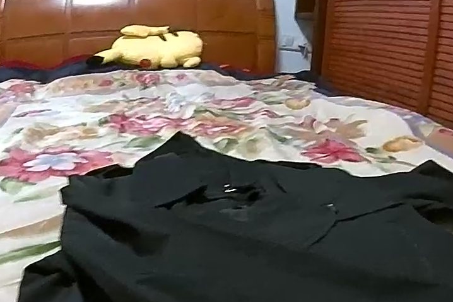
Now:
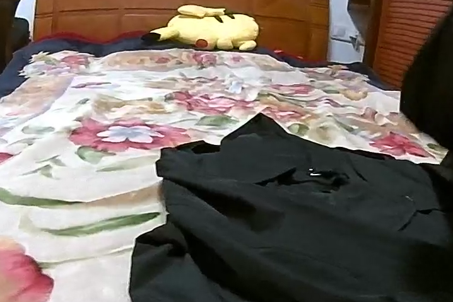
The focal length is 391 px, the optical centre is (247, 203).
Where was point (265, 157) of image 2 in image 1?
[181, 176]
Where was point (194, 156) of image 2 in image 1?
[102, 181]
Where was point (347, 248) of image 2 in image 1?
[239, 268]
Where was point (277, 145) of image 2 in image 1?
[196, 162]
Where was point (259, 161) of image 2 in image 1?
[173, 181]
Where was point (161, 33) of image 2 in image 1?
[105, 55]
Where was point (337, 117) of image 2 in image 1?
[272, 128]
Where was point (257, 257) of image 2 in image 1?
[135, 284]
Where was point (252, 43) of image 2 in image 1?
[196, 60]
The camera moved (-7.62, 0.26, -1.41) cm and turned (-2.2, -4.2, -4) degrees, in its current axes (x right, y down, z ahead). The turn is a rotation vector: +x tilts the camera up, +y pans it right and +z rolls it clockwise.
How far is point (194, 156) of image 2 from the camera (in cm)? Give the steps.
Match in image 1: (102, 181)
Lens distortion: too large to triangulate
Depth by eye ≈ 49.5 cm
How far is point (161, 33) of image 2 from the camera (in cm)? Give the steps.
Match in image 1: (105, 55)
Lens distortion: too large to triangulate
Depth by eye ≈ 144.1 cm
